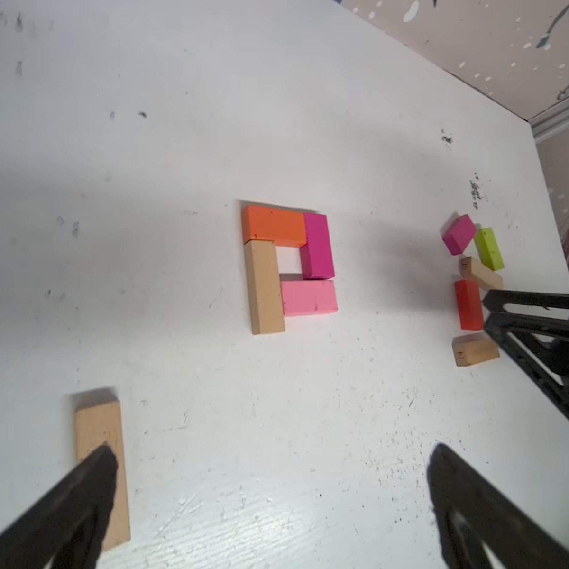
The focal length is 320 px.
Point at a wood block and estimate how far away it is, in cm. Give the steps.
Pixel: (263, 279)
Edges: (259, 239), (268, 333)
Size in the image = sqrt((268 - 259)^2 + (333 - 239)^2) = 94 px
Real size ≈ 7.5 cm
Depth = focal length * real size / size in the image = 320 * 7.5 / 94 = 25.5 cm
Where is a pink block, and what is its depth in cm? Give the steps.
Pixel: (317, 263)
Edges: (311, 213), (319, 279)
Size in the image = sqrt((319 - 311)^2 + (279 - 213)^2) = 66 px
Real size ≈ 6.1 cm
Depth = focal length * real size / size in the image = 320 * 6.1 / 66 = 29.6 cm
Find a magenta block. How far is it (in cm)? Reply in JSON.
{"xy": [463, 230], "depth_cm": 44.2}
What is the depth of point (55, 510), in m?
0.070
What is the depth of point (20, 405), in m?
0.188
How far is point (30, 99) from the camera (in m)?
0.228
